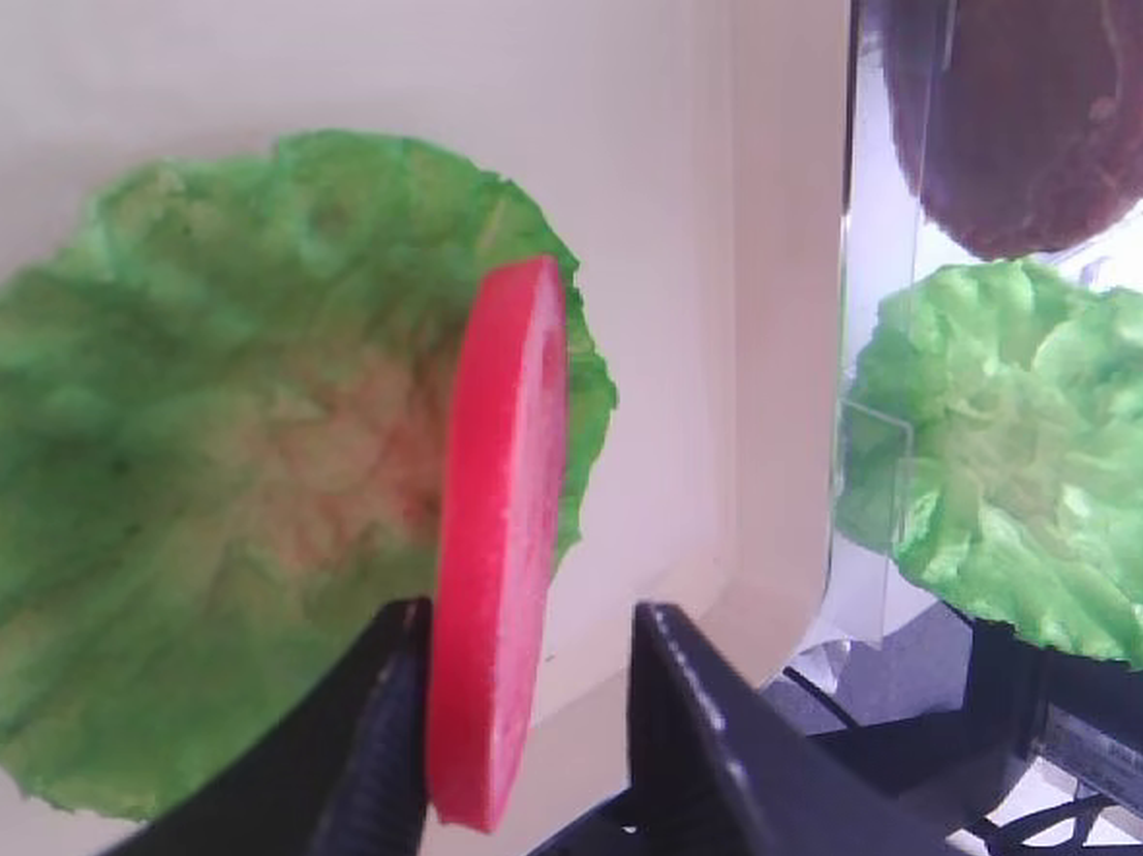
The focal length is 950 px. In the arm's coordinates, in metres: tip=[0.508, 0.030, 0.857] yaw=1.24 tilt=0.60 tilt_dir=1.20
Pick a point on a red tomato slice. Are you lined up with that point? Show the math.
Red tomato slice: at (508, 407)
Going straight down, the gripper lands at: (358, 490)
Gap right in the picture ≈ -0.004 m
Gap up in the picture ≈ 0.033 m
Picture right, in the arm's axes = (cos(yaw), sin(yaw)) = (cos(1.24), sin(1.24)) = (0.325, 0.946)
Picture up, in the arm's axes = (-sin(yaw), cos(yaw)) = (-0.946, 0.325)
Move = gap right * picture right + gap up * picture up = -0.004 * (0.325, 0.946) + 0.033 * (-0.946, 0.325) = (-0.033, 0.007) m
Target = tip + move = (0.508, 0.030) + (-0.033, 0.007) = (0.475, 0.037) m
Distance to move = sqrt((-0.033)^2 + 0.007^2) = 0.034 m
Lined up (within 0.02 m)? 0.034 >= 0.02, so no
